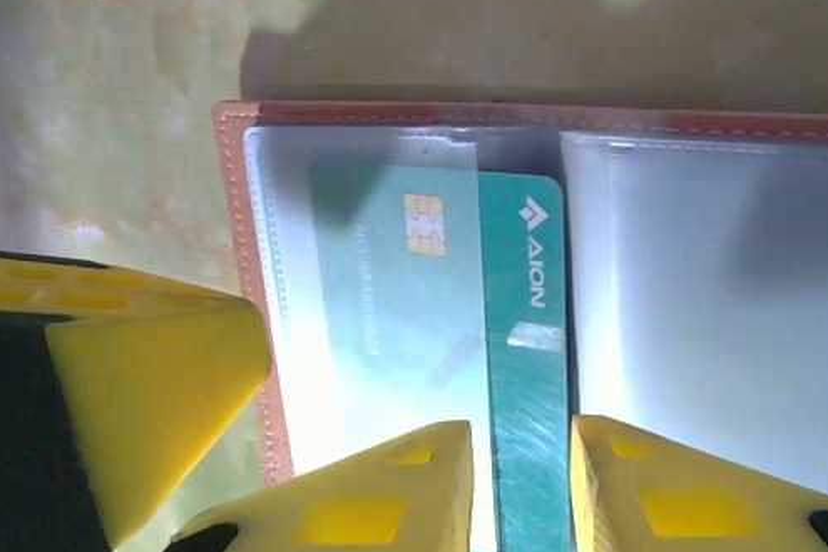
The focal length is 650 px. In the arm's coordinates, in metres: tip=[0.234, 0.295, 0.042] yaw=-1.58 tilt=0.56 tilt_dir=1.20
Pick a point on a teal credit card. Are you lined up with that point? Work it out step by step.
Teal credit card: pixel (388, 280)
Spot straight below the gripper: (578, 387)
Offset right in the image: about -0.039 m
Offset up in the image: about 0.013 m
Image right, in the arm's axes = (cos(yaw), sin(yaw)) = (cos(-1.58), sin(-1.58)) = (-0.009, -1.000)
Image up, in the arm's axes = (-sin(yaw), cos(yaw)) = (1.000, -0.009)
Move = offset right * image right + offset up * image up = -0.039 * (-0.009, -1.000) + 0.013 * (1.000, -0.009) = (0.013, 0.039) m
Goal = tip + move = (0.234, 0.295) + (0.013, 0.039) = (0.247, 0.334) m
Length of the move = sqrt(0.013^2 + 0.039^2) = 0.041 m
Lined up (within 0.02 m)? 0.041 >= 0.02, so no
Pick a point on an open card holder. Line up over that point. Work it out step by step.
Open card holder: pixel (639, 124)
Spot straight below the gripper: (578, 387)
Offset right in the image: about 0.007 m
Offset up in the image: about 0.044 m
Image right, in the arm's axes = (cos(yaw), sin(yaw)) = (cos(-1.58), sin(-1.58)) = (-0.009, -1.000)
Image up, in the arm's axes = (-sin(yaw), cos(yaw)) = (1.000, -0.009)
Move = offset right * image right + offset up * image up = 0.007 * (-0.009, -1.000) + 0.044 * (1.000, -0.009) = (0.044, -0.007) m
Goal = tip + move = (0.234, 0.295) + (0.044, -0.007) = (0.278, 0.288) m
Length of the move = sqrt(0.044^2 + (-0.007)^2) = 0.045 m
Already lined up (within 0.02 m)? 0.045 >= 0.02, so no
